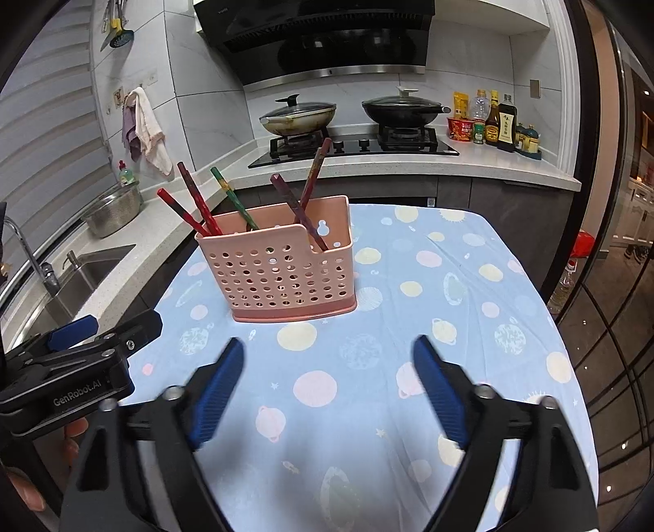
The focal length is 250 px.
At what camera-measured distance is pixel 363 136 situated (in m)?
1.03

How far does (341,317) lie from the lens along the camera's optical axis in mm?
342

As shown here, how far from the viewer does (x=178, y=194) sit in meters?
0.77

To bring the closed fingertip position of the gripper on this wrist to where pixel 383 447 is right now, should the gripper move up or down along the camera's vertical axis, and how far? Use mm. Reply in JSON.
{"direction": "down", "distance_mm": 132}

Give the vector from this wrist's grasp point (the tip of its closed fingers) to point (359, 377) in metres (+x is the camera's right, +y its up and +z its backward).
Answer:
(0.033, -0.079, -0.141)

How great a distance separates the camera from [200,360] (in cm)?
30.3

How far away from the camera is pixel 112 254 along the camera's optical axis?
0.50m

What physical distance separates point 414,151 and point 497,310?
0.64 m

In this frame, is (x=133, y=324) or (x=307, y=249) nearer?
(x=133, y=324)

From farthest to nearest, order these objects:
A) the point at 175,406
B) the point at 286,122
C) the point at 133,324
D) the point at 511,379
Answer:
1. the point at 286,122
2. the point at 511,379
3. the point at 133,324
4. the point at 175,406

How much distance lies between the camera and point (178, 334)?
0.34 meters

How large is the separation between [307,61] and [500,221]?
41.58 inches

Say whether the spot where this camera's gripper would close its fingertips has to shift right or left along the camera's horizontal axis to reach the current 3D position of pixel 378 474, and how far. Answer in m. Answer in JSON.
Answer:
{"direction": "right", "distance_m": 0.046}

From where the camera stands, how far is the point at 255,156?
3.379ft

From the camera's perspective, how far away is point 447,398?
0.08 meters

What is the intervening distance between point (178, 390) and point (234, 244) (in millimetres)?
220

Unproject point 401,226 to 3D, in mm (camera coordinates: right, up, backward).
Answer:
(150, 101, -501)

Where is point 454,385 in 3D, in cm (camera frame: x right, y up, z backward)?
(4.4, -3.9, -7.5)

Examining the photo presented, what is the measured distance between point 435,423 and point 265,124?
1047 mm

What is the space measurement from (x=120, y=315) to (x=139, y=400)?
0.20 m

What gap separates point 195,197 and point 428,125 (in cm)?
119.3

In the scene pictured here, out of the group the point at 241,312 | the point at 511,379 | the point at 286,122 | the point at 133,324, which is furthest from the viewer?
the point at 286,122

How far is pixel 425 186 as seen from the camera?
725 millimetres

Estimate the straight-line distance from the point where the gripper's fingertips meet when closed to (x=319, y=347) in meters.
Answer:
0.19

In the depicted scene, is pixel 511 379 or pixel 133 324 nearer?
pixel 133 324

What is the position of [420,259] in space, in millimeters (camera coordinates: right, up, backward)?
(158, 27, -417)

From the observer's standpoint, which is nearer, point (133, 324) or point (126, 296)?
point (133, 324)
